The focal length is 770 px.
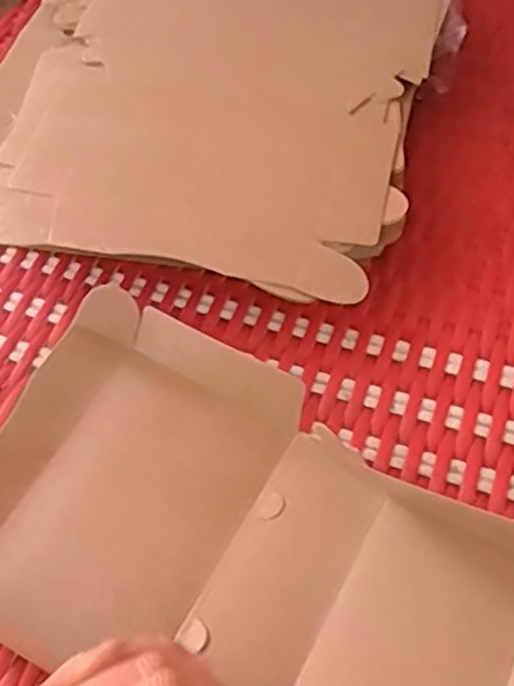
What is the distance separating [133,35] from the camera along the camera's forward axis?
494 mm

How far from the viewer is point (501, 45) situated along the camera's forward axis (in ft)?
1.70

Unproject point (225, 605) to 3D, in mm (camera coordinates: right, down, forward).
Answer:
(-13, 107, 313)

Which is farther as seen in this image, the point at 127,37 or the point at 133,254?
the point at 127,37

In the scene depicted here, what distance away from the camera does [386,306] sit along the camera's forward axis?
0.40 meters

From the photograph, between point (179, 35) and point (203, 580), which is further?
point (179, 35)

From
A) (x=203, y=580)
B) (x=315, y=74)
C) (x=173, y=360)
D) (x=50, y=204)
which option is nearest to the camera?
(x=203, y=580)

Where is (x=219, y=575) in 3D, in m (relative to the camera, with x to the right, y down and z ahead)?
(-0.016, 0.097, 0.320)

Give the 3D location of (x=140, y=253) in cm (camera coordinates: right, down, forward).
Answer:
(-5.9, -4.5, 38.8)

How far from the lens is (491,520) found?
31.6 centimetres

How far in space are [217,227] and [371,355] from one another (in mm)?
103

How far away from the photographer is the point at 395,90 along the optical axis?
44.5 cm

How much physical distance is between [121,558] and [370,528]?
10.7 centimetres

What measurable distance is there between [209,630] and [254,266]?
17.3cm

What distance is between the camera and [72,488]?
34.1cm

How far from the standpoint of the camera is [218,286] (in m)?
0.41

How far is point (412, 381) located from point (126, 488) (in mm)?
144

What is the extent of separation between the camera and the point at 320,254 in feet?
1.27

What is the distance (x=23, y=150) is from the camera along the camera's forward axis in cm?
43.3

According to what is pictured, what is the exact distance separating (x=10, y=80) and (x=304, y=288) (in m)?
0.25

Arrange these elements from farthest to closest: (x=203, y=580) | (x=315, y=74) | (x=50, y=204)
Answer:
(x=315, y=74) > (x=50, y=204) > (x=203, y=580)

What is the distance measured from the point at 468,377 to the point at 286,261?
10.6cm

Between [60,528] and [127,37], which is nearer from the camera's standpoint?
[60,528]
